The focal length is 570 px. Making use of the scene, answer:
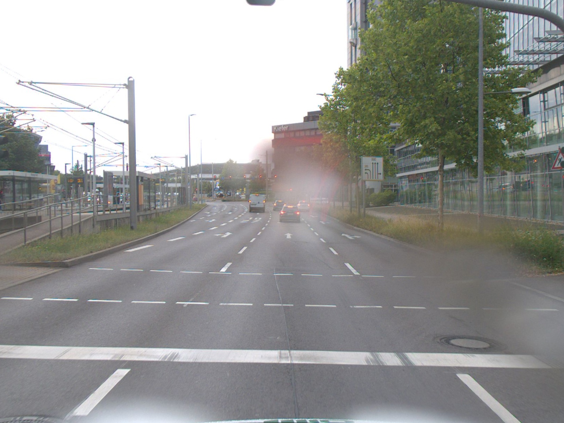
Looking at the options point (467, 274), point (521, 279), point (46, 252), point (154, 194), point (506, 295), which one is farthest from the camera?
point (154, 194)

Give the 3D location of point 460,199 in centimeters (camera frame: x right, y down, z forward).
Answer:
(1649, -106, 5269)

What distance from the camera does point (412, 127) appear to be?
23465 millimetres

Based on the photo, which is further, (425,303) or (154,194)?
(154,194)

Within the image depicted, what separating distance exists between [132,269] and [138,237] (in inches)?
418

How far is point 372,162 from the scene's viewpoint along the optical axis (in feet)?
140

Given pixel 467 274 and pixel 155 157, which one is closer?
pixel 467 274

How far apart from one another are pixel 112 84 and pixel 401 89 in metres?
14.1

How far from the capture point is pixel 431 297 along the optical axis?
10.1 m

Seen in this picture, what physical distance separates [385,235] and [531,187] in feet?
46.5

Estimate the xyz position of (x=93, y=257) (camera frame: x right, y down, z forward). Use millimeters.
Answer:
(-5003, 1174, 15094)

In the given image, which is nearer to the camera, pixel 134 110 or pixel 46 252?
pixel 46 252

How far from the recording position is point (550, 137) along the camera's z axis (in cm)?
3427

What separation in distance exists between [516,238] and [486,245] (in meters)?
1.10

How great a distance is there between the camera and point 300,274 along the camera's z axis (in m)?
13.3

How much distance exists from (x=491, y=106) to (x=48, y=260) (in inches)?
627

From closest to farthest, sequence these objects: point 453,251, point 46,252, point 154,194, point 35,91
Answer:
point 46,252 → point 453,251 → point 35,91 → point 154,194

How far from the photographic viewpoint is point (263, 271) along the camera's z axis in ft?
45.1

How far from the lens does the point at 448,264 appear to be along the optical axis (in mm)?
16454

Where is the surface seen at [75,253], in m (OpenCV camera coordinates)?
(-5.52, 1.07, 15.18)

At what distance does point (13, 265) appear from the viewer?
43.2 ft

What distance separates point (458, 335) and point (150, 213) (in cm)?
3914

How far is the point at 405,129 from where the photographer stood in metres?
21.9
